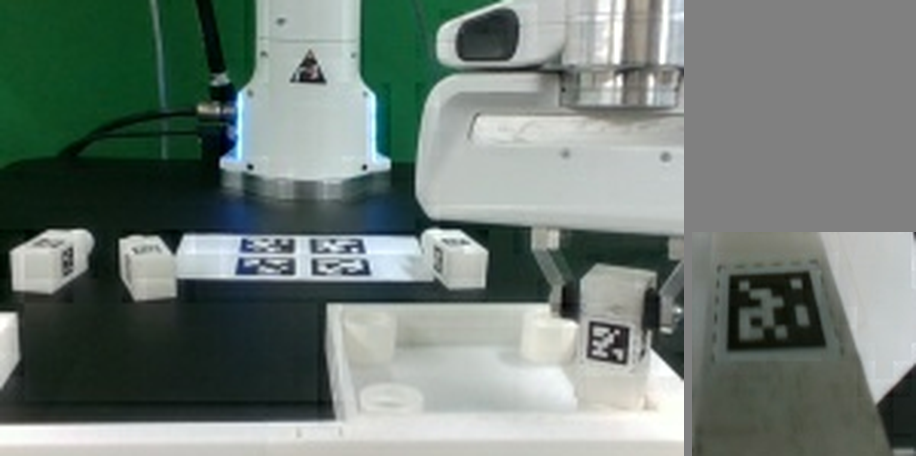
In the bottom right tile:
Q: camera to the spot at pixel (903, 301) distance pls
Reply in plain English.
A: 0.127 m.
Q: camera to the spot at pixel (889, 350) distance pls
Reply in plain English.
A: 0.132 m.
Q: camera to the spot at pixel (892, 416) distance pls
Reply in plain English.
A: 0.181 m.
